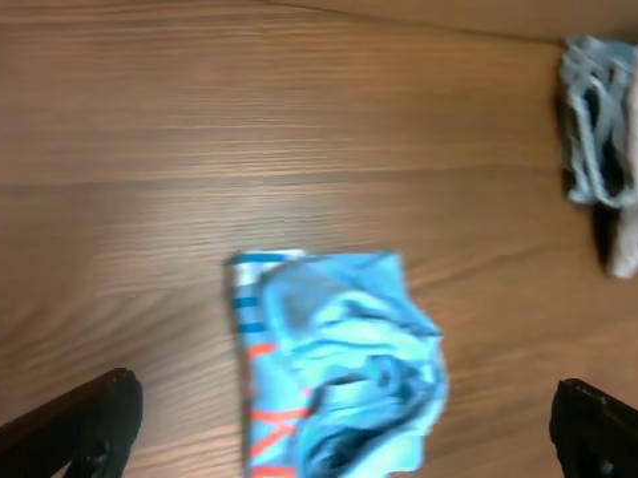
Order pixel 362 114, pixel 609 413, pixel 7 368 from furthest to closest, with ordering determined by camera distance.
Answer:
pixel 362 114, pixel 7 368, pixel 609 413

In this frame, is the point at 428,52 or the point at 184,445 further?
the point at 428,52

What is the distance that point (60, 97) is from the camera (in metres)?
0.34

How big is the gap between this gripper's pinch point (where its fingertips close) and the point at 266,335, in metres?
0.26

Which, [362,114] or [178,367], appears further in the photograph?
[362,114]

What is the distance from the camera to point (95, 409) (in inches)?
3.23

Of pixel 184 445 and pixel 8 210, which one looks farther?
pixel 184 445

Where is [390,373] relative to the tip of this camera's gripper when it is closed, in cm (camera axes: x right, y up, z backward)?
(5.5, -8.0, -26.7)

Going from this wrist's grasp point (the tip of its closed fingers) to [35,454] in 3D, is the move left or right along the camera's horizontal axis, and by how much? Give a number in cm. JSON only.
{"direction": "left", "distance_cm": 4.9}

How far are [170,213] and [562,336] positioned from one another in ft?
1.53

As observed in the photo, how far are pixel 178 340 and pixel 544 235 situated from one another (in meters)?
0.43

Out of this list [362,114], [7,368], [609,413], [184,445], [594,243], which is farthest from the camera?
[594,243]

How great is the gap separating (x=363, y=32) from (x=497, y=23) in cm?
15.7

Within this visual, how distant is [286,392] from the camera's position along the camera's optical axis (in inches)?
13.41

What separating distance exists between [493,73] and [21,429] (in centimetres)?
54.9

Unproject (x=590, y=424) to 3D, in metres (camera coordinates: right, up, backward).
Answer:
(0.051, -0.035, -0.077)

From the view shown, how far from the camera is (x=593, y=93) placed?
49.4cm

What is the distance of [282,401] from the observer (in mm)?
341

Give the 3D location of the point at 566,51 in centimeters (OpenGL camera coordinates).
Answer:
(32.7, 24.8, -54.4)

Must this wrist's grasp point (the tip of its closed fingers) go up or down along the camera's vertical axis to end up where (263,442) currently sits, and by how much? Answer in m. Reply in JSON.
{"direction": "down", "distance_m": 0.128}

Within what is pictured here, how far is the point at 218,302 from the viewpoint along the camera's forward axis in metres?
0.37

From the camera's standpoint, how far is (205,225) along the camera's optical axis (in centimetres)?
37.2

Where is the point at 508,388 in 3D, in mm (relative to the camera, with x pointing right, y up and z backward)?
(215, -170, -473)

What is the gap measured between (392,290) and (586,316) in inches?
11.92

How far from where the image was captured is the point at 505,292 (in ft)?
1.58

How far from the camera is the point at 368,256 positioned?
1.375 feet

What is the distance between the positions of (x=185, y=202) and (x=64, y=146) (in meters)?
0.10
